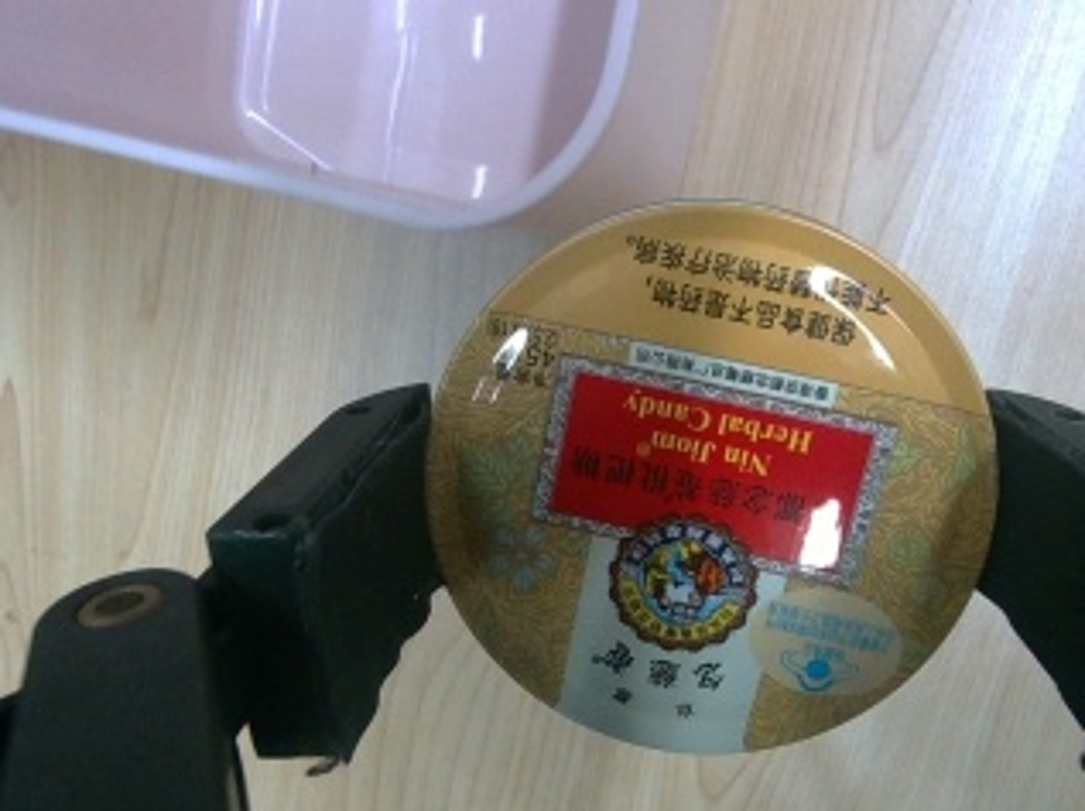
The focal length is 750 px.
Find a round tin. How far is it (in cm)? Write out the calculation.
Location: (710, 456)
Edges: (429, 477), (994, 477)
Apparent size = 994 - 429 = 565 px
Physical size ≈ 6.7 cm
Distance = focal length * physical size / apparent size = 750 * 6.7 / 565 = 8.9 cm
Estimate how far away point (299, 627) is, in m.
0.066
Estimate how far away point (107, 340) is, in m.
0.260
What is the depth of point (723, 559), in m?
0.088
